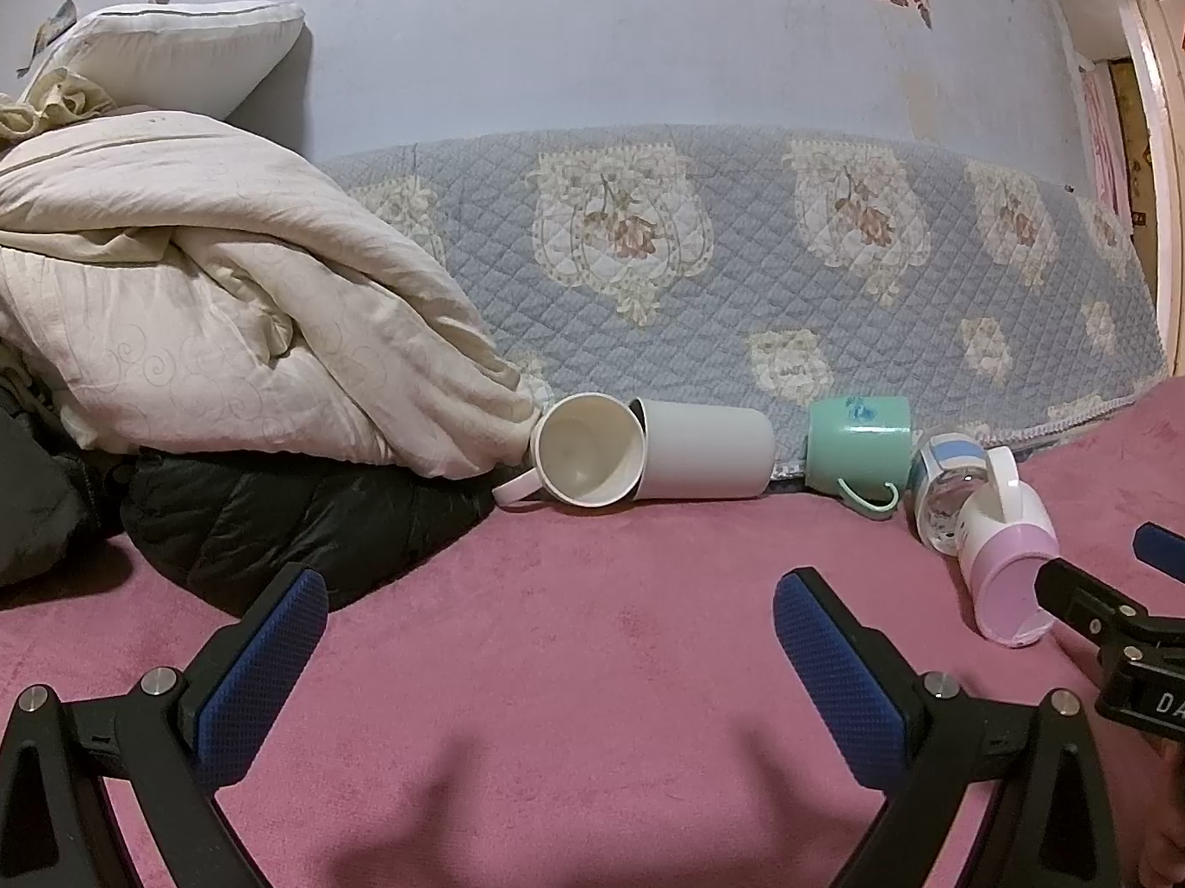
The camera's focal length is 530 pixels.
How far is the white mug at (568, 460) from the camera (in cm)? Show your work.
Actual size ~ 7.8 cm
Opposite edges: (568, 503), (570, 395)
Size in the image = sqrt((570 - 568)**2 + (503 - 395)**2) = 108 px
Depth = focal length * actual size / size in the image = 530 * 7.8 / 108 = 38.3 cm
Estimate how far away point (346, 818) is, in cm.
13.5
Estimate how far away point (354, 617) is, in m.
0.260
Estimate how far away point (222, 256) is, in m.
0.278
